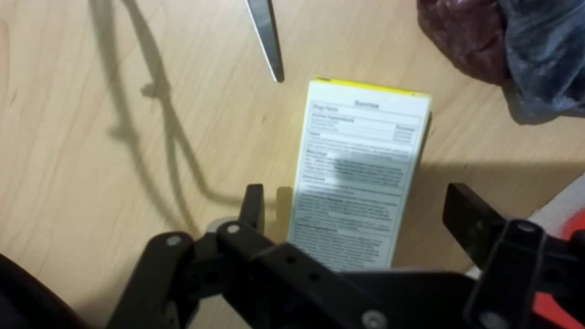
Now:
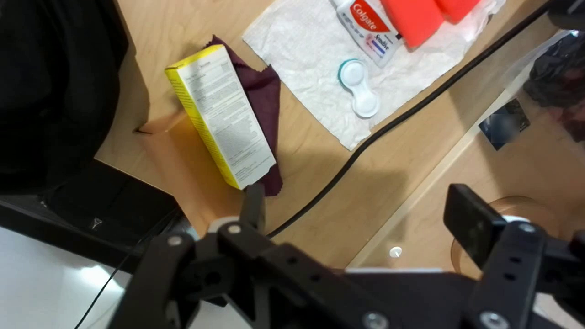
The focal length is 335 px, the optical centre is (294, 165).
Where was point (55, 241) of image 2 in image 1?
out of view
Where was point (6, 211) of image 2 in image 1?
out of view
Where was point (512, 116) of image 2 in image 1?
out of view
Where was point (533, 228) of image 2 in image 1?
on the gripper
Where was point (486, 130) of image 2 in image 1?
out of view
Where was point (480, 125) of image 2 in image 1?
out of view
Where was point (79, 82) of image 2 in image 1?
out of view
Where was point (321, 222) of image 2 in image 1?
out of view
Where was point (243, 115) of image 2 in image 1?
out of view
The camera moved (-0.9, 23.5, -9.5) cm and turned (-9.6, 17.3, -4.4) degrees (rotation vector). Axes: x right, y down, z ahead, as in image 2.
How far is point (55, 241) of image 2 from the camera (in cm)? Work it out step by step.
In image 1: out of view, so can't triangulate
Estimated depth ≈ 112.6 cm
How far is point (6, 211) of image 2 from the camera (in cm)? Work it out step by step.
In image 1: out of view, so can't triangulate
Estimated depth ≈ 110.7 cm
